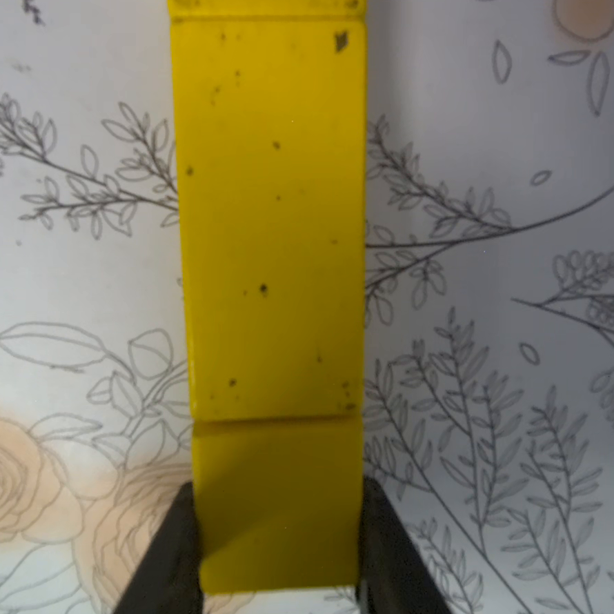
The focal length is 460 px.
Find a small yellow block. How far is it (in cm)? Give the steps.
Pixel: (275, 470)
Edge pixels: (276, 421), (283, 587)
Size in the image = sqrt((283 - 276)^2 + (587 - 421)^2) = 166 px
Actual size ≈ 3.0 cm
Distance = focal length * actual size / size in the image = 460 * 3.0 / 166 = 8.3 cm
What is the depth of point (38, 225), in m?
0.09
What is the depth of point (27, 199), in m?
0.09
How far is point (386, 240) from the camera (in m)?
0.09
